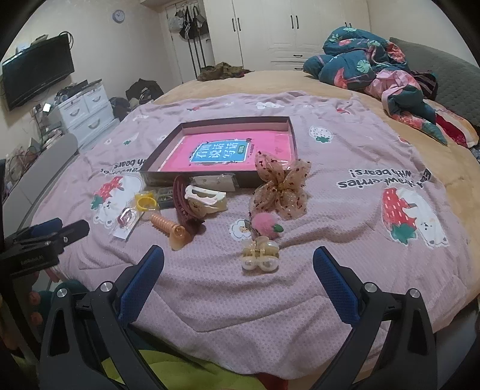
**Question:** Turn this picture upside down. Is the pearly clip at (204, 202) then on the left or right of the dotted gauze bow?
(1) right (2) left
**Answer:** 1

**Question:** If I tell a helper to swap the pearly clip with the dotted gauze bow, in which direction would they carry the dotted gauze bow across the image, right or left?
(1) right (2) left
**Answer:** 2

